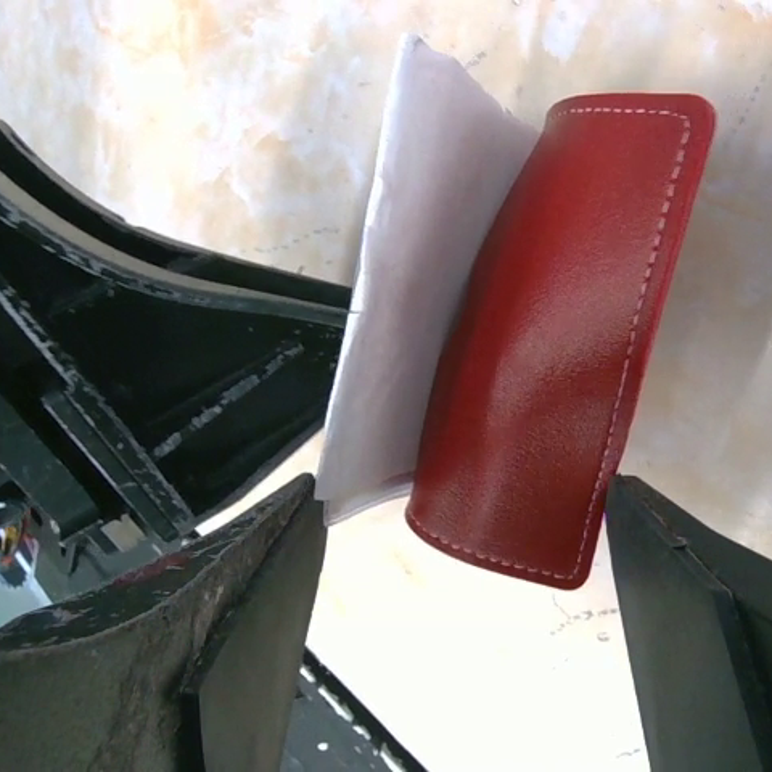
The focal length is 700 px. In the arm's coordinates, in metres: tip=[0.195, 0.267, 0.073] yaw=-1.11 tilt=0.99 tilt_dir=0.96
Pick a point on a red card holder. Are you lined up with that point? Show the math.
Red card holder: at (550, 338)
Going straight down, the gripper lands at: (471, 485)
Error right in the image ≈ 0.016 m
Error up in the image ≈ 0.031 m
Image right, in the arm's axes = (cos(yaw), sin(yaw)) = (cos(-1.11), sin(-1.11)) = (0.445, -0.896)
Image up, in the arm's axes = (-sin(yaw), cos(yaw)) = (0.896, 0.445)
Move = error right * image right + error up * image up = 0.016 * (0.445, -0.896) + 0.031 * (0.896, 0.445) = (0.035, -0.001) m
Goal = tip + move = (0.195, 0.267) + (0.035, -0.001) = (0.230, 0.266) m
Length of the move = sqrt(0.035^2 + (-0.001)^2) = 0.035 m
Lined up (within 0.02 m)? 0.035 >= 0.02, so no
